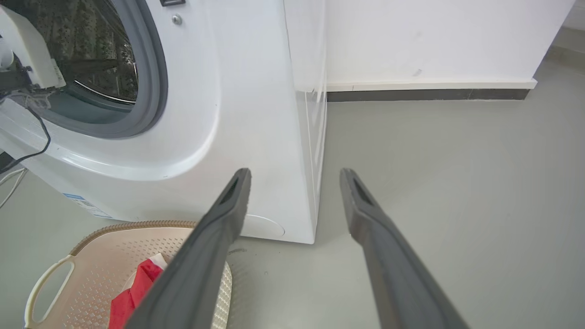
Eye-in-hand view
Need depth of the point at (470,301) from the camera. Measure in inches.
Relative to the camera, the point at (470,301) sits at a depth of 15.6 inches.
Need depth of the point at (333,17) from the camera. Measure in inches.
Relative to the camera, the point at (333,17) sits at a depth of 27.0 inches.
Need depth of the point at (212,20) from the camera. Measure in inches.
Relative to the camera, the point at (212,20) sits at a depth of 7.0 inches.
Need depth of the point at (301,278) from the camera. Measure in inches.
Relative to the camera, the point at (301,278) sits at a depth of 18.3 inches.
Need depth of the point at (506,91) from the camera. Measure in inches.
Relative to the camera, the point at (506,91) sits at a depth of 28.8 inches.
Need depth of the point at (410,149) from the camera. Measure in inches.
Relative to the camera, the point at (410,149) sits at a depth of 26.3 inches.
